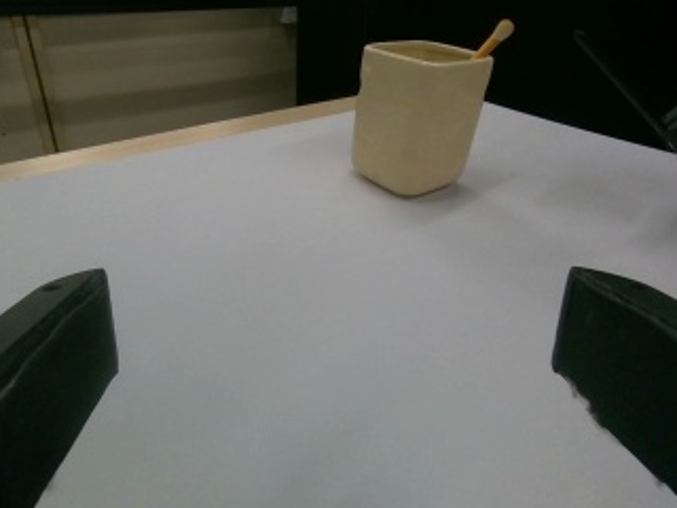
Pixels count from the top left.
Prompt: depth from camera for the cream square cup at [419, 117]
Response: approximately 34.8 cm

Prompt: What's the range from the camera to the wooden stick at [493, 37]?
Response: approximately 35.3 cm

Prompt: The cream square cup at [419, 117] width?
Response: approximately 10.1 cm

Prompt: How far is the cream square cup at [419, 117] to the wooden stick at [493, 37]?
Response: approximately 8.8 cm

